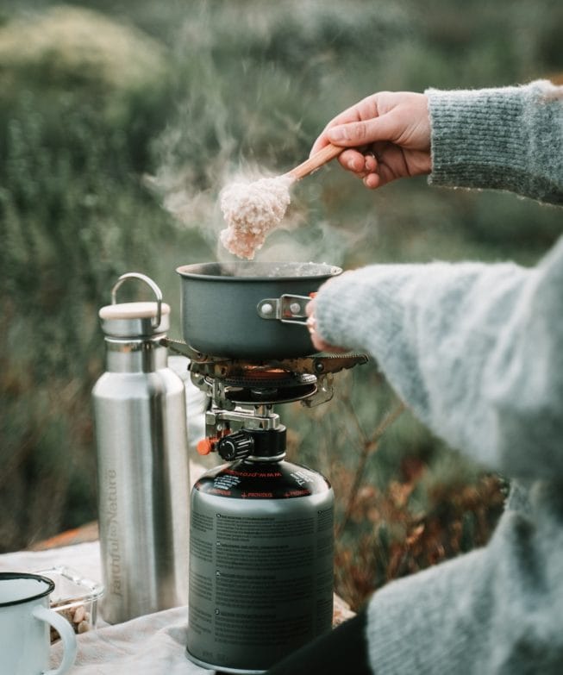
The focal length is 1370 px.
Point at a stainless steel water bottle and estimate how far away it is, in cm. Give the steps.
Location: (141, 461)
Endpoints: (134, 272), (144, 611)
Apparent span = √((144 − 134)² + (611 − 272)²) = 339 px
Actual span ≈ 27.2 cm
Depth = focal length × actual span / apparent span = 1370 × 27.2 / 339 = 109.9 cm
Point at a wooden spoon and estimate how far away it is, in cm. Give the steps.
Location: (315, 161)
Endpoints: (286, 175), (344, 147)
Apparent span = √((344 − 286)² + (175 − 147)²) = 64 px
Actual span ≈ 5.2 cm
Depth = focal length × actual span / apparent span = 1370 × 5.2 / 64 = 111.3 cm
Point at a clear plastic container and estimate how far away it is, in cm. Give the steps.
Location: (73, 598)
Endpoints: (59, 567), (88, 630)
Apparent span = √((88 − 59)² + (630 − 567)²) = 69 px
Actual span ≈ 5.4 cm
Depth = focal length × actual span / apparent span = 1370 × 5.4 / 69 = 107.2 cm
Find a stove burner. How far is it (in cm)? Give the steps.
Location: (265, 376)
Endpoints: (162, 343), (365, 362)
Apparent span = √((365 − 162)² + (362 − 343)²) = 204 px
Actual span ≈ 15.5 cm
Depth = focal length × actual span / apparent span = 1370 × 15.5 / 204 = 104.1 cm
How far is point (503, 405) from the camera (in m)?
0.763
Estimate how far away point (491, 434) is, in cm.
78.2
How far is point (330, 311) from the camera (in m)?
0.882
